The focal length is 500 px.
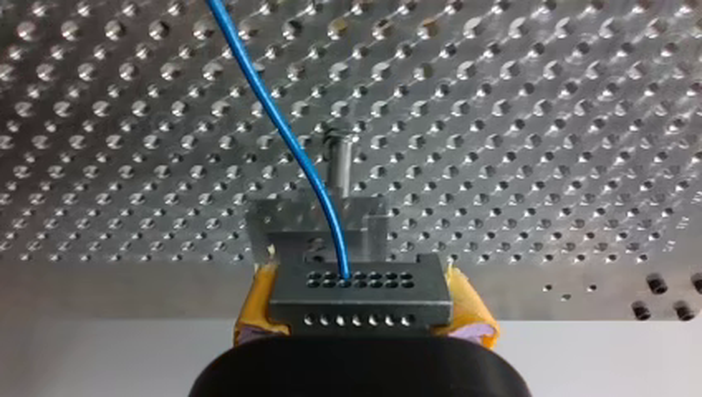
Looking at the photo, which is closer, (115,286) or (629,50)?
(629,50)

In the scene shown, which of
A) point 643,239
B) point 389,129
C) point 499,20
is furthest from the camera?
point 643,239

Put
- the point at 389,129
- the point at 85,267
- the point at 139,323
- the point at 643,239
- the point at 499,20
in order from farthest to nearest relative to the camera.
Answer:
the point at 139,323 → the point at 85,267 → the point at 643,239 → the point at 389,129 → the point at 499,20

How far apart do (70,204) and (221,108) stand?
0.120 m

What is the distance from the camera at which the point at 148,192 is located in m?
0.291

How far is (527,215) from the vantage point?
0.298 metres

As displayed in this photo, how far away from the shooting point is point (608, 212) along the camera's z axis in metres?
0.295

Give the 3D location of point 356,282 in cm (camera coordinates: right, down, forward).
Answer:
(0.1, 1.6, 11.6)

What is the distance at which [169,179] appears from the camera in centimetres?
28.4

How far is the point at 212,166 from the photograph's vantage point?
27.7cm

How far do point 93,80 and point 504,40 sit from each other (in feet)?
0.641

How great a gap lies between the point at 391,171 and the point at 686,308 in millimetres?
245

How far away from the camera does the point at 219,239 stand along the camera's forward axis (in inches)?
12.45

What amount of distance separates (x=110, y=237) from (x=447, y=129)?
219mm

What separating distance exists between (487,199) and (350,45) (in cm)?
12.2

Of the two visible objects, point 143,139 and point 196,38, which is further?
point 143,139

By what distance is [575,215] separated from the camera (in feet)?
0.973

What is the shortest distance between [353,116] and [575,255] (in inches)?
6.87

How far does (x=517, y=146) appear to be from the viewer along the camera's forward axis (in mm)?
264

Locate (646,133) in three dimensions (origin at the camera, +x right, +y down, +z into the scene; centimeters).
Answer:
(15.1, -4.1, 25.7)

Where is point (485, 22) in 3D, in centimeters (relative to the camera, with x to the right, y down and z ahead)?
(5.9, -8.4, 22.0)

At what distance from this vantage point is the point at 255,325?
11.2cm

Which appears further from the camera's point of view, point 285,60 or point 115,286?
point 115,286
